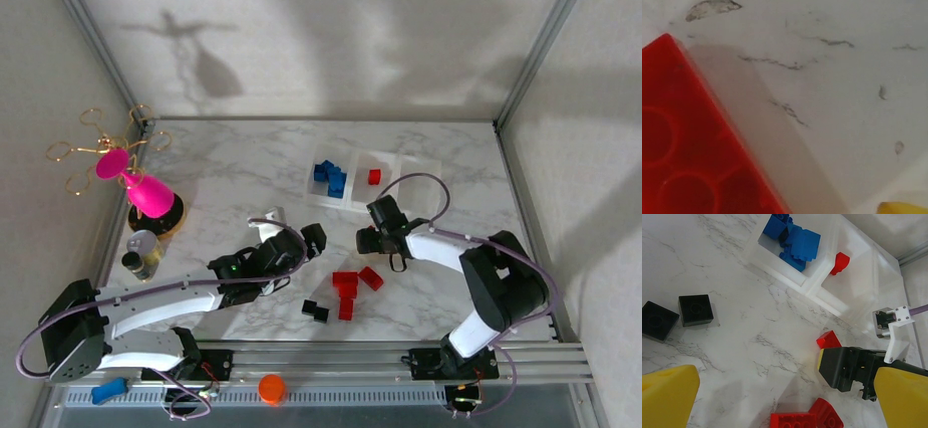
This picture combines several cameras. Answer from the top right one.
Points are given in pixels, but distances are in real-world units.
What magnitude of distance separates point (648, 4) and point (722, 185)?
2.01 inches

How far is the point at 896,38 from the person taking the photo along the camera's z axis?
0.342 ft

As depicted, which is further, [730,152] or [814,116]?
[814,116]

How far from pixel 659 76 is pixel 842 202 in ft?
0.188

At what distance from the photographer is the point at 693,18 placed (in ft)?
0.323

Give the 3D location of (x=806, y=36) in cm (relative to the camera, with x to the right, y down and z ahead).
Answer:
(0.5, -1.8, 10.2)

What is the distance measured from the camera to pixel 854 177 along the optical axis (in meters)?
0.106

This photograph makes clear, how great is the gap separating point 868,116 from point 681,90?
0.050m

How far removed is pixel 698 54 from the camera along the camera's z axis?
0.326 feet

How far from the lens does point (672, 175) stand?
8.1 centimetres

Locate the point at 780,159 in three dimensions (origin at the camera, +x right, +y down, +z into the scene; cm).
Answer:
(-0.2, 1.3, 10.3)

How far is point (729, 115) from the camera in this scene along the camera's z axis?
0.101 metres

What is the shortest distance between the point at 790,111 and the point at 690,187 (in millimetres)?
34

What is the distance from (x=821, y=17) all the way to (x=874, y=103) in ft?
0.085

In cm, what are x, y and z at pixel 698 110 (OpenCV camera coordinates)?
(-1.8, 0.1, 8.0)

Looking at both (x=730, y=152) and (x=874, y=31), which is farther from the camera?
(x=874, y=31)

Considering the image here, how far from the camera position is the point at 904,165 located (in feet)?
0.350

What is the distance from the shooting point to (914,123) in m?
0.106

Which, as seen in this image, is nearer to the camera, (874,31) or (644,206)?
(644,206)

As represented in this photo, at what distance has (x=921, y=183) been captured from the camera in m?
0.107

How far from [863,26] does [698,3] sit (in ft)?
0.141
